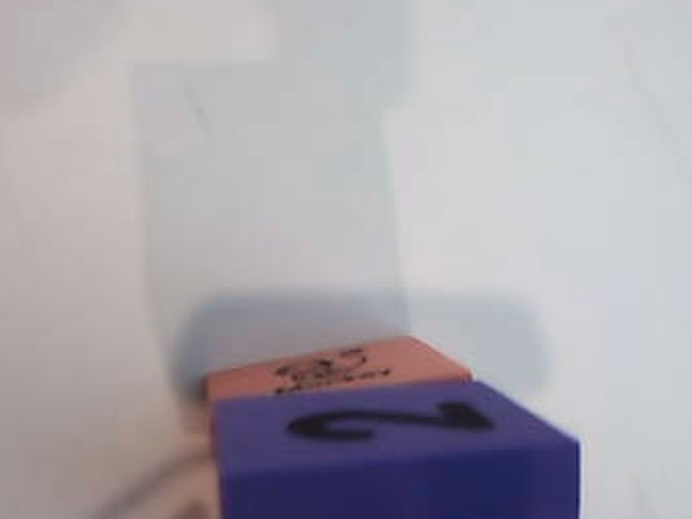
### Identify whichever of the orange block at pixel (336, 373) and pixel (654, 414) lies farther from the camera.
pixel (654, 414)

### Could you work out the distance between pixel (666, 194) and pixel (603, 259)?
2.3 cm

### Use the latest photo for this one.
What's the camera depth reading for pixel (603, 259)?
22.5 cm

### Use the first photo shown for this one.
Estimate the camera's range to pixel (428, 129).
21.6 cm

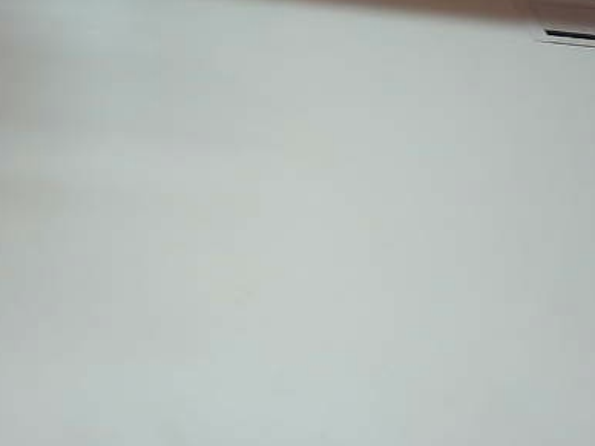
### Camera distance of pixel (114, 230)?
34.4 cm

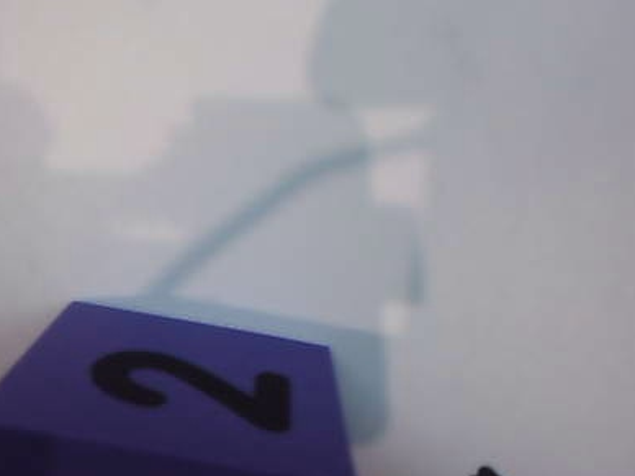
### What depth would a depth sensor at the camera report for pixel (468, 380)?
14.8 cm

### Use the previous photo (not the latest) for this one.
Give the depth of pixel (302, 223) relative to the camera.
36.2 cm

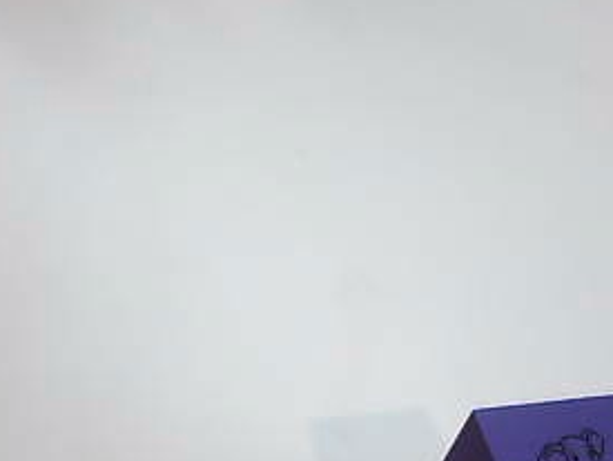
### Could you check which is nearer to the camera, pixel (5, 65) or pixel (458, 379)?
pixel (458, 379)

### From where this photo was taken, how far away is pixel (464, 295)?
46.6 cm

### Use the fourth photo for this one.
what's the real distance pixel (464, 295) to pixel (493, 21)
24.0 cm

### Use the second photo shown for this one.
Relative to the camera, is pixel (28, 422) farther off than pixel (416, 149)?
no

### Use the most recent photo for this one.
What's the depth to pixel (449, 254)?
48.3 cm

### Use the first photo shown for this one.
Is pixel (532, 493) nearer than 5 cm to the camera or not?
no

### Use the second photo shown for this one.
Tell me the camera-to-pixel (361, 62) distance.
54.0 cm

